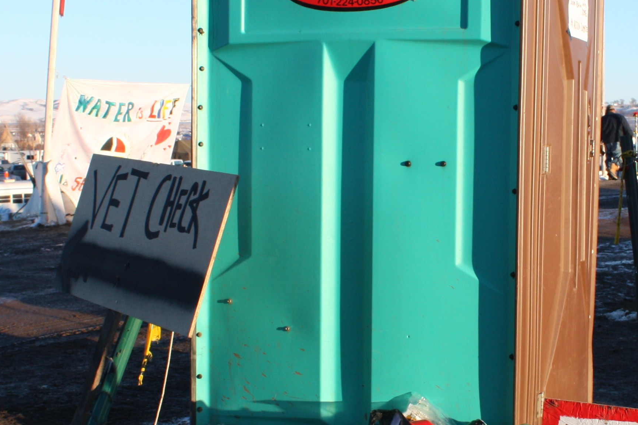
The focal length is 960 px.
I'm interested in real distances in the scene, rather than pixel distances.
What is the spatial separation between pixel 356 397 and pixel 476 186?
107 cm

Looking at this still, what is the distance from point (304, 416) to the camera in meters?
4.25

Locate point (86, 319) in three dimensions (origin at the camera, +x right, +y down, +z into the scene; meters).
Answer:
(-1.96, 0.92, 8.46)

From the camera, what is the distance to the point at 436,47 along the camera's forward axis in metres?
3.92

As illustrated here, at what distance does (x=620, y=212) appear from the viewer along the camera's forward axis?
12.0m

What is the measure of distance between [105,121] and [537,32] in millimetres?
13107

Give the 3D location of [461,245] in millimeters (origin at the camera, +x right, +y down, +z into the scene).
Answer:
(589, 136, 3919)

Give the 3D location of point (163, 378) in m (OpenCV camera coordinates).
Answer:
(-0.92, 1.01, 5.90)

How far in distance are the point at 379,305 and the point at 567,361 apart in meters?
1.16

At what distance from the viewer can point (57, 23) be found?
16825 millimetres

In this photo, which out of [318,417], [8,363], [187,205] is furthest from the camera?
[8,363]

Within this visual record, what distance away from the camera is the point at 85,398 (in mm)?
3940

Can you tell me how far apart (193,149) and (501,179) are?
4.63ft

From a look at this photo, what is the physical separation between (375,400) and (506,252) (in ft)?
2.79

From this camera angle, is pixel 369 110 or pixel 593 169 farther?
pixel 593 169

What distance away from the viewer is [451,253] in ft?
12.9

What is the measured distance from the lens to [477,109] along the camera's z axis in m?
3.90

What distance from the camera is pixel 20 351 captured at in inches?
284

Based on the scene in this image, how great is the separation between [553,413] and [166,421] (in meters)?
3.03

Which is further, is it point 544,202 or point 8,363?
point 8,363

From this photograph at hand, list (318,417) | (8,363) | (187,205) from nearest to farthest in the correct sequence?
(187,205)
(318,417)
(8,363)

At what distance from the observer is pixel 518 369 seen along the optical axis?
12.8 ft
